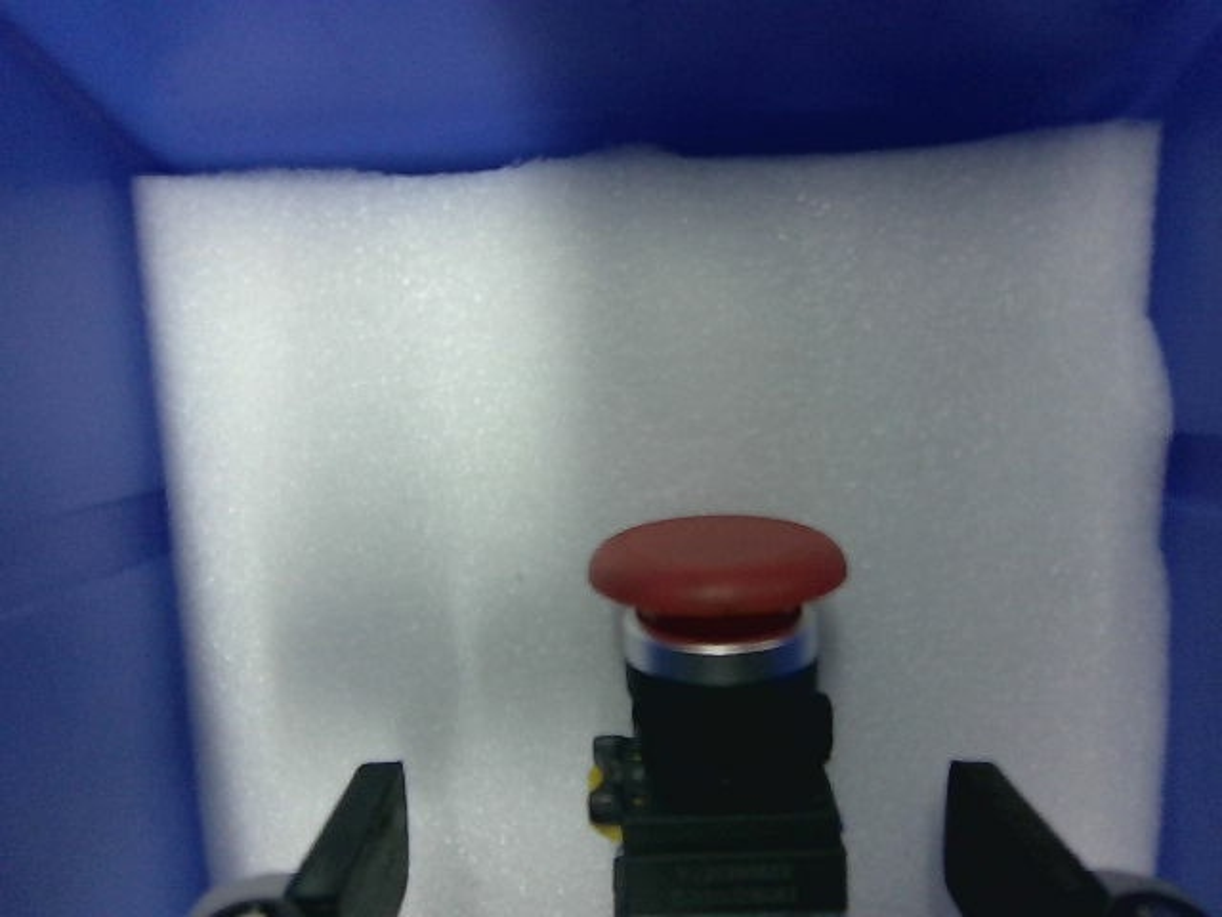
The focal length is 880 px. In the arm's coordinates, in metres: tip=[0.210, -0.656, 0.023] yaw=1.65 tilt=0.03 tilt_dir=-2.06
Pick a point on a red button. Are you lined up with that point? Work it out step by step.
Red button: pixel (697, 564)
Where the gripper would land: (684, 778)
Offset right in the image ≈ 0.002 m
Offset up in the image ≈ 0.042 m
Image right, in the arm's axes = (cos(yaw), sin(yaw)) = (cos(1.65), sin(1.65)) = (-0.079, 0.997)
Image up, in the arm's axes = (-sin(yaw), cos(yaw)) = (-0.997, -0.079)
Move = offset right × image right + offset up × image up = 0.002 × (-0.079, 0.997) + 0.042 × (-0.997, -0.079) = (-0.042, -0.001) m
Target = tip + move = (0.210, -0.656) + (-0.042, -0.001) = (0.168, -0.657) m
Length of the move = √((-0.042)² + (-0.001)²) = 0.042 m
Lined up (within 0.02 m)? 0.042 ≥ 0.02, so no
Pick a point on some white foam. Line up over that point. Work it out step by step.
White foam: pixel (440, 381)
Where the gripper would land: (684, 778)
Offset right in the image ≈ -0.046 m
Offset up in the image ≈ 0.072 m
Image right, in the arm's axes = (cos(yaw), sin(yaw)) = (cos(1.65), sin(1.65)) = (-0.079, 0.997)
Image up, in the arm's axes = (-sin(yaw), cos(yaw)) = (-0.997, -0.079)
Move = offset right × image right + offset up × image up = -0.046 × (-0.079, 0.997) + 0.072 × (-0.997, -0.079) = (-0.068, -0.052) m
Target = tip + move = (0.210, -0.656) + (-0.068, -0.052) = (0.142, -0.708) m
Length of the move = √((-0.068)² + (-0.052)²) = 0.086 m
Lined up to begin with (within 0.02 m)? 0.086 ≥ 0.02, so no
